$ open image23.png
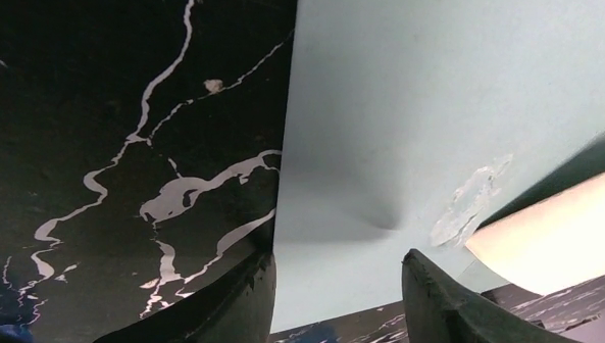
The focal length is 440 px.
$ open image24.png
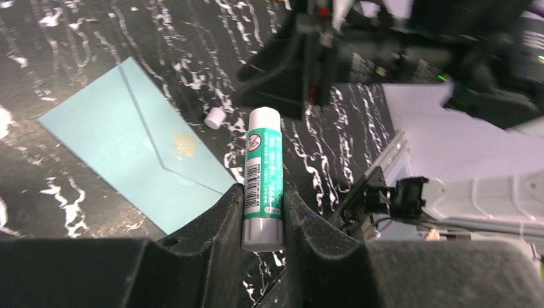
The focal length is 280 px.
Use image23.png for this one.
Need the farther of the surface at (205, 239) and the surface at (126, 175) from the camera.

the surface at (205, 239)

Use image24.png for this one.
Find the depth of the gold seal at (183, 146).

0.33 metres

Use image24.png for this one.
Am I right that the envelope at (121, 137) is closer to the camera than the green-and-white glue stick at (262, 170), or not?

no

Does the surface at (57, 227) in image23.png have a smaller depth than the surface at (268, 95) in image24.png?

yes

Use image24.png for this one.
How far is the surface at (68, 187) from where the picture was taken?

0.26 metres

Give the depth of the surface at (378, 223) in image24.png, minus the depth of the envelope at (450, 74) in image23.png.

0.58 metres

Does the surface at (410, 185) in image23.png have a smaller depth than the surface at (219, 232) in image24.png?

no

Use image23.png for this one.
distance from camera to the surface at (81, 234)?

0.11 metres

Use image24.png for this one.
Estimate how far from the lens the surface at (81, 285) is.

0.03 metres

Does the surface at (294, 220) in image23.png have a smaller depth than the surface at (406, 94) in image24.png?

yes

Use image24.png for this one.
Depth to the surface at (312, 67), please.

0.23 metres

